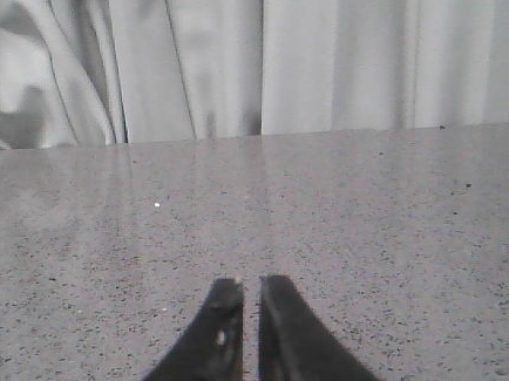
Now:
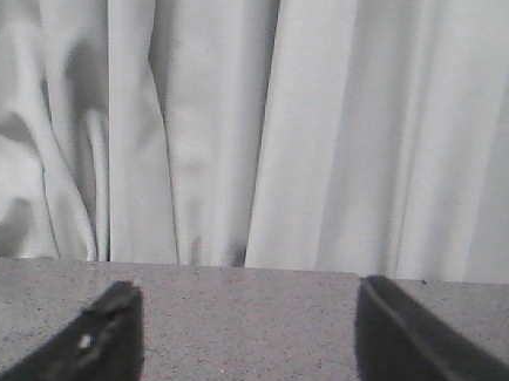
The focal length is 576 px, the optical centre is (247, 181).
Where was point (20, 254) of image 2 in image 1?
[40, 144]
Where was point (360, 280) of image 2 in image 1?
[380, 134]
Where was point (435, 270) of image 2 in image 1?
[453, 113]
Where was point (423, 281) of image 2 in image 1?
[443, 127]
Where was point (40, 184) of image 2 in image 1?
[50, 72]
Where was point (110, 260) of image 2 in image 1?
[128, 142]
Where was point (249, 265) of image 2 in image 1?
[267, 131]
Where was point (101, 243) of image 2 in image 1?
[117, 125]
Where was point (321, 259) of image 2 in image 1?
[337, 116]
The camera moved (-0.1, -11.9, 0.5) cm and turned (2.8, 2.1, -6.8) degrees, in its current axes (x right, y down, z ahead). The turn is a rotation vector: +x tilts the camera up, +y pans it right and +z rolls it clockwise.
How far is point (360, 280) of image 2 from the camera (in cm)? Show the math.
Match in image 1: (380, 134)
Lens distortion: small
With the camera's turn undone = (380, 134) rotated by (-2.8, -2.1, 6.8) degrees = (361, 177)
Disparity in y = 177 - 280 = -103 px
Pixels from centre = 177 - 181 = -4 px
Depth = (focal length × move down - pixels from centre × move ahead) / disparity = (576 × (-11.9) - (-4) × 0.5) / (-103) = (-6854.4 - (-2)) / (-103) = -6852.4 / (-103) = 66.5 cm
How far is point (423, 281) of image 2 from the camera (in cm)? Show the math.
Match in image 1: (443, 127)
Lens distortion: small
With the camera's turn undone = (443, 127) rotated by (-2.8, -2.1, 6.8) degrees = (423, 178)
Disparity in y = 178 - 281 = -103 px
Pixels from centre = 178 - 181 = -3 px
Depth = (focal length × move down - pixels from centre × move ahead) / disparity = (576 × (-11.9) - (-3) × 0.5) / (-103) = (-6854.4 - (-1.5)) / (-103) = -6852.9 / (-103) = 66.5 cm
